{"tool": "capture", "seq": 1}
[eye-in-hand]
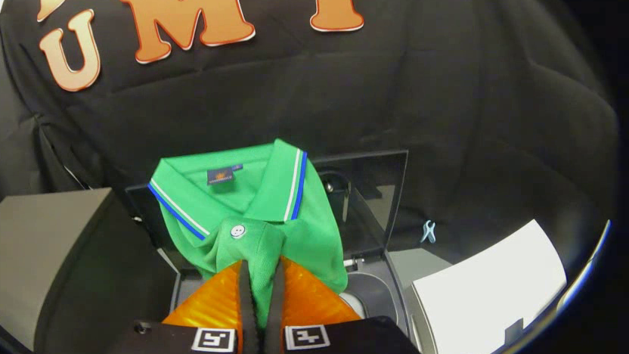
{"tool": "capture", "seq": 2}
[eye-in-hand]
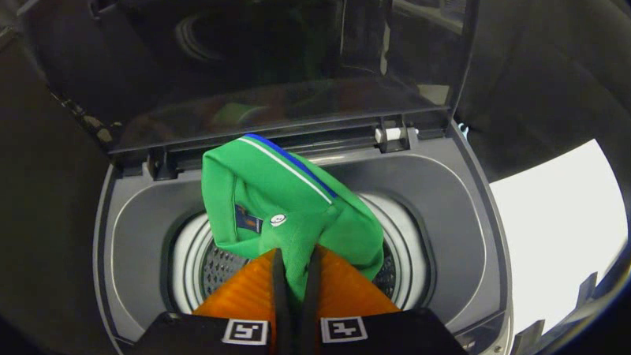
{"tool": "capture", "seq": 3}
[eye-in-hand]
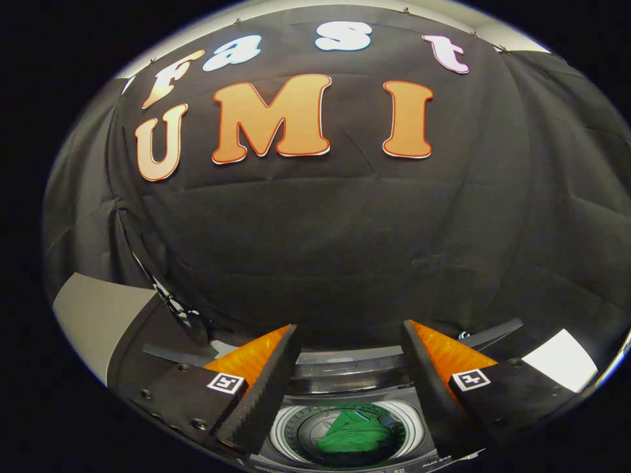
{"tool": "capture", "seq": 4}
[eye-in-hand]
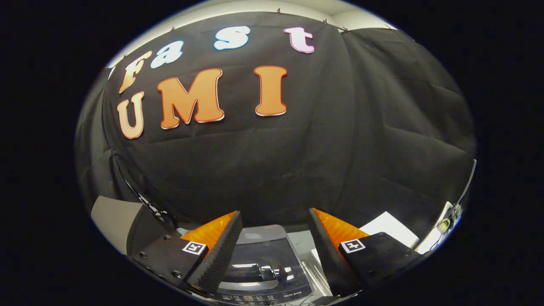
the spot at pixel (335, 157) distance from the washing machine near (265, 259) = 80.4 cm
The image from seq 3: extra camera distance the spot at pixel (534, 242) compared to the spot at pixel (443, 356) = 45.4 cm
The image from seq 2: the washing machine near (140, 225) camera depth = 23.4 cm
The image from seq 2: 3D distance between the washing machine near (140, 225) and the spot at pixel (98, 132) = 12.5 cm
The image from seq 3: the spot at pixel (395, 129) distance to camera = 58.2 cm
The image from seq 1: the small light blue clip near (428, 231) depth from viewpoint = 115.0 cm
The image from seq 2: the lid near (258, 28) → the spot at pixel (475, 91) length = 90.7 cm
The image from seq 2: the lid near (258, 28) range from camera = 14.5 cm
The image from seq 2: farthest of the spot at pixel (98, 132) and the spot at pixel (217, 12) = the spot at pixel (98, 132)
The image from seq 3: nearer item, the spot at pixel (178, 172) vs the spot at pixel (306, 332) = the spot at pixel (178, 172)
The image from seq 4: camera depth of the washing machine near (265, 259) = 33.6 cm
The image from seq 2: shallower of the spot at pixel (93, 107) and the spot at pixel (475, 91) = the spot at pixel (93, 107)
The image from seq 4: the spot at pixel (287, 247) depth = 36.7 cm
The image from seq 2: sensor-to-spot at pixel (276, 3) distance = 13.0 cm
